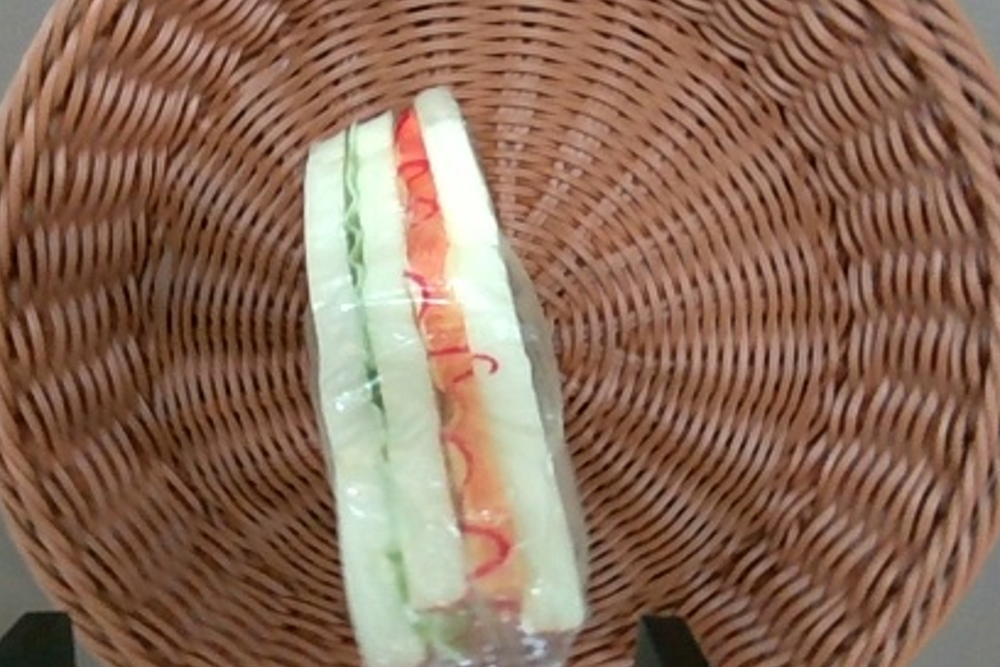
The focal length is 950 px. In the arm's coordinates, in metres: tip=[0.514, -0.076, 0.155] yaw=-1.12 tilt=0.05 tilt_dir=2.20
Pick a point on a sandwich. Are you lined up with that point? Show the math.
Sandwich: pixel (442, 403)
Where the gripper would land: (384, 541)
Error right in the image ≈ 0.011 m
Error up in the image ≈ 0.026 m
Image right, in the arm's axes = (cos(yaw), sin(yaw)) = (cos(-1.12), sin(-1.12)) = (0.436, -0.900)
Image up, in the arm's axes = (-sin(yaw), cos(yaw)) = (0.900, 0.436)
Move = error right × image right + error up × image up = 0.011 × (0.436, -0.900) + 0.026 × (0.900, 0.436) = (0.028, 0.001) m
New position = tip + move = (0.514, -0.076) + (0.028, 0.001) = (0.542, -0.075) m
Distance to move = √(0.028² + 0.001²) = 0.028 m
Lined up (within 0.02 m)? 0.028 ≥ 0.02, so no
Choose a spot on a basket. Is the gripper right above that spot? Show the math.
Basket: pixel (797, 67)
Where the gripper would land: (384, 541)
Error right in the image ≈ 0.108 m
Error up in the image ≈ 0.103 m
Image right, in the arm's axes = (cos(yaw), sin(yaw)) = (cos(-1.12), sin(-1.12)) = (0.436, -0.900)
Image up, in the arm's axes = (-sin(yaw), cos(yaw)) = (0.900, 0.436)
Move = error right × image right + error up × image up = 0.108 × (0.436, -0.900) + 0.103 × (0.900, 0.436) = (0.140, -0.052) m
New position = tip + move = (0.514, -0.076) + (0.140, -0.052) = (0.654, -0.128) m
Distance to move = √(0.140² + (-0.052)²) = 0.149 m
Lined up (within 0.02 m)? 0.149 ≥ 0.02, so no
